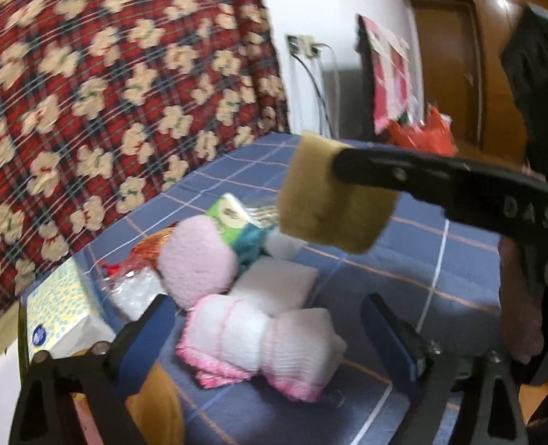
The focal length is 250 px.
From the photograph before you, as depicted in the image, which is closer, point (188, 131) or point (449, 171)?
point (449, 171)

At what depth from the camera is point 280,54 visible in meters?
0.626

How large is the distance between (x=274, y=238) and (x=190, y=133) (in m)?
0.382

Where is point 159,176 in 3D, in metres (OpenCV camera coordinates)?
(-0.234, -0.096, 0.456)

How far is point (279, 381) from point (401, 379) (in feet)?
0.254

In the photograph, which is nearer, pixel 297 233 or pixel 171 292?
pixel 297 233

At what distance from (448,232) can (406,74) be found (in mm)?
1345

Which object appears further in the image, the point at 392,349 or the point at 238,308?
the point at 238,308

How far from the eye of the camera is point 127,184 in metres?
0.406

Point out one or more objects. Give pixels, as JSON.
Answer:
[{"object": "brown wooden door", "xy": [450, 68]}]

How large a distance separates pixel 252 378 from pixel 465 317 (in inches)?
6.84

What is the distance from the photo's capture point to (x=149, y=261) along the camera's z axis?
0.233 meters

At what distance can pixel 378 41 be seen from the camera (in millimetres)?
683

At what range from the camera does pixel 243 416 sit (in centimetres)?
12.1

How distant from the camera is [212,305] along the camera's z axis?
0.481 feet

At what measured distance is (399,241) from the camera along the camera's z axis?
23.0 centimetres

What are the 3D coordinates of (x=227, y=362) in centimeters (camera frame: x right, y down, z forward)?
(-2.7, 8.3, 12.5)

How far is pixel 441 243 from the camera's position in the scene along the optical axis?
0.214m
